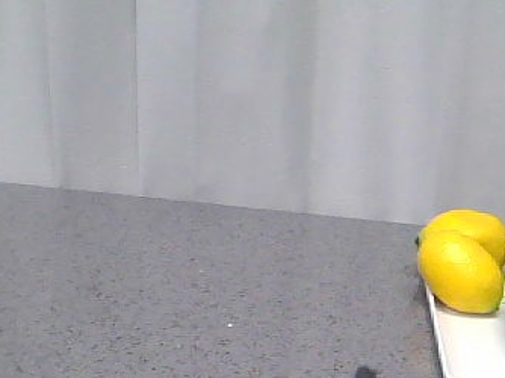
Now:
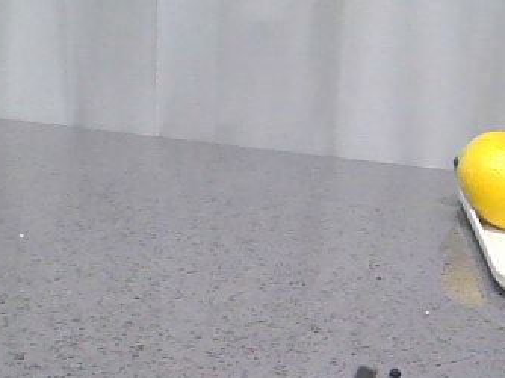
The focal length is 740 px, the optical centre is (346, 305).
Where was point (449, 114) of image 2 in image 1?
[416, 173]
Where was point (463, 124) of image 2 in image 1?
[429, 182]
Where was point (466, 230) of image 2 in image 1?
[425, 310]
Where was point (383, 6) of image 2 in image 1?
[352, 76]
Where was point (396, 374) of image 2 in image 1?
out of view
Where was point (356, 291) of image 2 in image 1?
out of view
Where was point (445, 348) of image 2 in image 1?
out of view
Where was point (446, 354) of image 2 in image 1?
out of view
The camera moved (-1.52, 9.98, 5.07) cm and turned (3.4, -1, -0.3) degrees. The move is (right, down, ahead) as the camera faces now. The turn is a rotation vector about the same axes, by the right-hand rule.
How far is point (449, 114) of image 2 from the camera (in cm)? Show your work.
Same point in image 1: (416, 173)
Lens distortion: small
With the camera's turn undone = (416, 173) rotated by (-3.4, 1, 0.3) degrees = (429, 218)
Parallax in y = 218 - 114 = 104 px
Pixels from centre = 218 - 305 = -87 px
Depth = (focal length * move down - pixels from centre * move ahead) / parallax = (740 * 9.98 - (-87) * 5.07) / 104 = (7385.2 - (-441.09)) / 104 = 7826.29 / 104 = 75.3 cm
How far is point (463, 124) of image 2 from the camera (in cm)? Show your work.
Same point in image 1: (429, 182)
Lens distortion: small
With the camera's turn undone = (429, 182) rotated by (-3.4, 1, 0.3) degrees = (442, 227)
Parallax in y = 227 - 124 = 103 px
Pixels from centre = 227 - 305 = -78 px
Depth = (focal length * move down - pixels from centre * move ahead) / parallax = (740 * 9.98 - (-78) * 5.07) / 103 = (7385.2 - (-395.46)) / 103 = 7780.66 / 103 = 75.5 cm
